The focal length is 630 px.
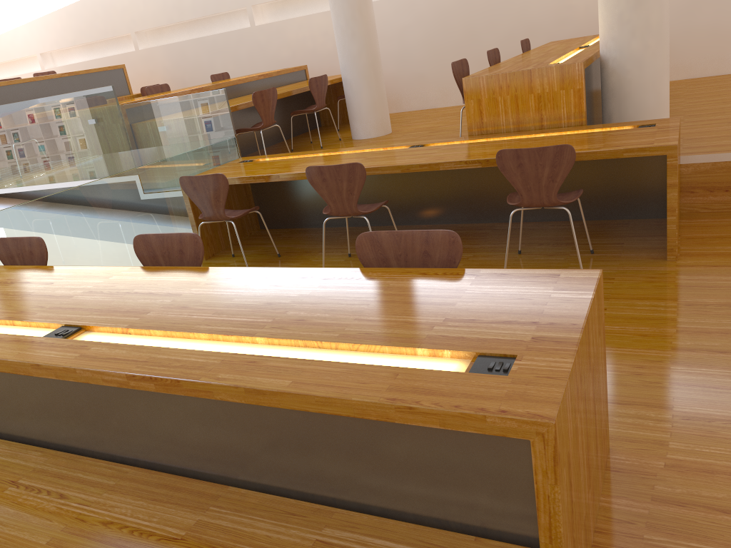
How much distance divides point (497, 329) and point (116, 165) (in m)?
4.93

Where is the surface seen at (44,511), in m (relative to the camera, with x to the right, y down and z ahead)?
(-0.85, 0.63, 1.68)

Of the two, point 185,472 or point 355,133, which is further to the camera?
point 355,133

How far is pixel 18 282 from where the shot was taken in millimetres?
2676

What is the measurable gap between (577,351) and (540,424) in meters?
0.28

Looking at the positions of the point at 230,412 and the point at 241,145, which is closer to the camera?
the point at 230,412

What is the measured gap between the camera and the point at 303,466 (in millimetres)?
1526

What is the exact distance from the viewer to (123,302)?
2.21 meters

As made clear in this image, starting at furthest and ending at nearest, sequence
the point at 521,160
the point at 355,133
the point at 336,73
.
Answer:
the point at 336,73, the point at 355,133, the point at 521,160

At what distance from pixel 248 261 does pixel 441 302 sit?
115 inches

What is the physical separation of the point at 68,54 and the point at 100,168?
245 inches

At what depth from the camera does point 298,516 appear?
1.50 meters

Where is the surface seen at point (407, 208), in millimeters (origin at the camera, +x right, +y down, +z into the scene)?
(310, -477, 4621)

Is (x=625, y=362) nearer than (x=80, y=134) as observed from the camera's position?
Yes

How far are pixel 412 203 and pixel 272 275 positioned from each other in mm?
2520

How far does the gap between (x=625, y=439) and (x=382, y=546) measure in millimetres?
1024

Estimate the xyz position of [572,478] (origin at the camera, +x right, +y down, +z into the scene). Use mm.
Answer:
(444, 438, 1355)

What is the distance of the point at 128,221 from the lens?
4237 mm

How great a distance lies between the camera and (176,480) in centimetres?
171

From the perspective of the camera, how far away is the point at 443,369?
4.78 feet

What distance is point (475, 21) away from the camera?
7470 millimetres

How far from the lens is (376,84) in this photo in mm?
6398

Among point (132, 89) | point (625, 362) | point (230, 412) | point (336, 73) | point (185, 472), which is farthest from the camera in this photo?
point (132, 89)
